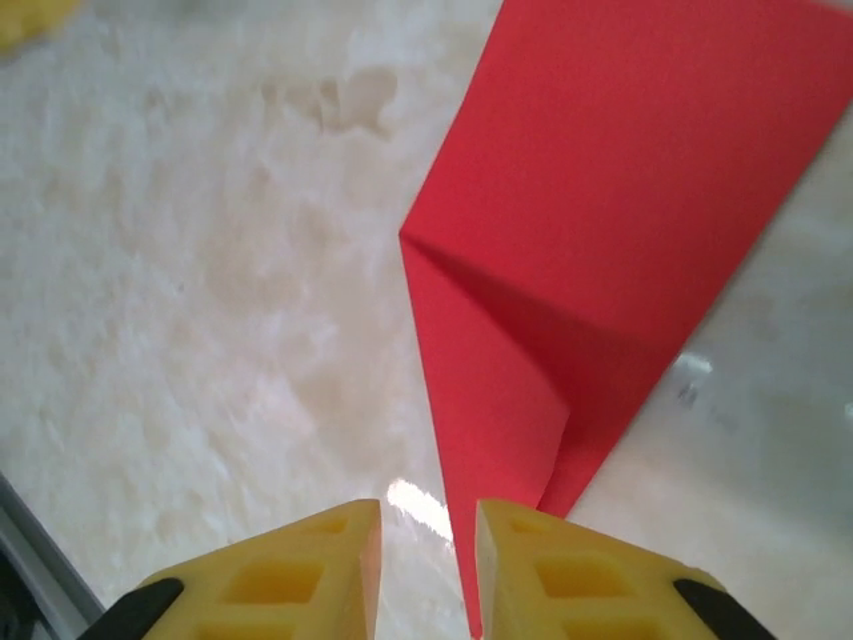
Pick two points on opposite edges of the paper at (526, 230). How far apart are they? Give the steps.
Actual size: about 9.9 cm
Edges: (432, 165), (686, 340)
Apparent size = sqrt((686 - 432)^2 + (340 - 165)^2) = 308 px
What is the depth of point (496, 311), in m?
0.17
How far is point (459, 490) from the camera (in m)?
0.17
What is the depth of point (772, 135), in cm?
12.9
